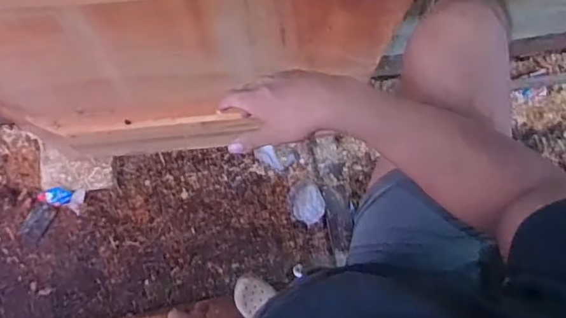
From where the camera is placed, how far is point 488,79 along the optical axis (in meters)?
0.480

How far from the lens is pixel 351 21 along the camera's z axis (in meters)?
0.837

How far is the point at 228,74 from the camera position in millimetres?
955

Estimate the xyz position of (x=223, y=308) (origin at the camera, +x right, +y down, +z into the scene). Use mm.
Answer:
(-178, 449, 1472)

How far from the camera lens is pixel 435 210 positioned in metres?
0.499

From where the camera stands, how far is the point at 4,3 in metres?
0.609

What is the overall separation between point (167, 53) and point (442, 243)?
0.589 meters

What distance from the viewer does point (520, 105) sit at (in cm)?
156.4

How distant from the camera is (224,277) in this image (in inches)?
59.55

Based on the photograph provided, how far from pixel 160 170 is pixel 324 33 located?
0.861 meters

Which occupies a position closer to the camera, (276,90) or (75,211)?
(276,90)

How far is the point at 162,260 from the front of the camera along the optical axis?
1.508m

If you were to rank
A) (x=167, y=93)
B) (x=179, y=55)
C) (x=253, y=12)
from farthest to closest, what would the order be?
(x=167, y=93) > (x=179, y=55) > (x=253, y=12)

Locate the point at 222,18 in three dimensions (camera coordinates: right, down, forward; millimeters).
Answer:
(-95, -223, 780)

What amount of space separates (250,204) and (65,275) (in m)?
0.603

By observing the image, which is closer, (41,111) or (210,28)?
(210,28)

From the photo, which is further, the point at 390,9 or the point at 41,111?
the point at 41,111

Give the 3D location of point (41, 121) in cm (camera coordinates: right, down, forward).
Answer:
(-53.8, -8.4, 109.2)

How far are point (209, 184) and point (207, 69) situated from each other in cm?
67.6

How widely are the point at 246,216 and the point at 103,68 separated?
767 millimetres

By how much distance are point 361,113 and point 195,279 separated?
1194 mm

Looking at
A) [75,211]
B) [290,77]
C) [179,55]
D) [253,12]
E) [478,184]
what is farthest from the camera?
[75,211]

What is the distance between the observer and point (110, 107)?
1.070 m
